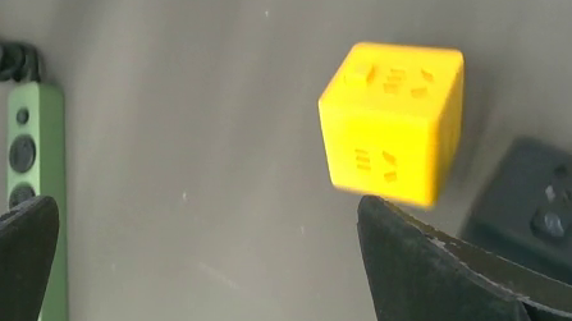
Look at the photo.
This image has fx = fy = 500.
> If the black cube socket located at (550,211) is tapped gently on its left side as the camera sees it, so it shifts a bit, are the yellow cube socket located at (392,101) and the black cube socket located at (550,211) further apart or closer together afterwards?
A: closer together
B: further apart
B
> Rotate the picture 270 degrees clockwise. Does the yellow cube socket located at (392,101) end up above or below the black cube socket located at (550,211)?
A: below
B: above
A
